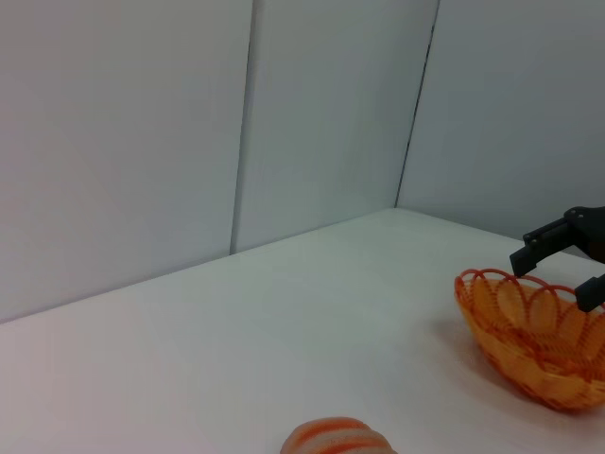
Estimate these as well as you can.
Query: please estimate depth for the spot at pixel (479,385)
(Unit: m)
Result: 0.432
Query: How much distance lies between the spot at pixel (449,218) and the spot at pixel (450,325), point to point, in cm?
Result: 40.3
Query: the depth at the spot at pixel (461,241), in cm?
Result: 80.5
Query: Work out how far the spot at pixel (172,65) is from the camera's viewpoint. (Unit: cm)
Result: 48.5
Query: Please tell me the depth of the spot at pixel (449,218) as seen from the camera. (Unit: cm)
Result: 90.2
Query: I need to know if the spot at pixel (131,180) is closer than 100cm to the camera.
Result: Yep
